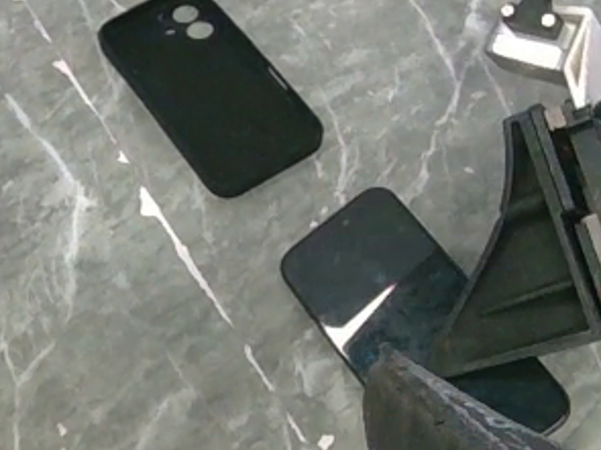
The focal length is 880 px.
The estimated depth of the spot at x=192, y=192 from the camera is 49.5 centimetres.
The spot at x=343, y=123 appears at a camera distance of 52.4 centimetres.
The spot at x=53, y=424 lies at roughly 42.0 centimetres from the camera.
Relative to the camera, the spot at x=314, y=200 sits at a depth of 49.7 centimetres.
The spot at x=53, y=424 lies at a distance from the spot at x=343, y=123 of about 23.8 centimetres.
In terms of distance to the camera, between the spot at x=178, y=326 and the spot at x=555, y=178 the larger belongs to the spot at x=178, y=326.
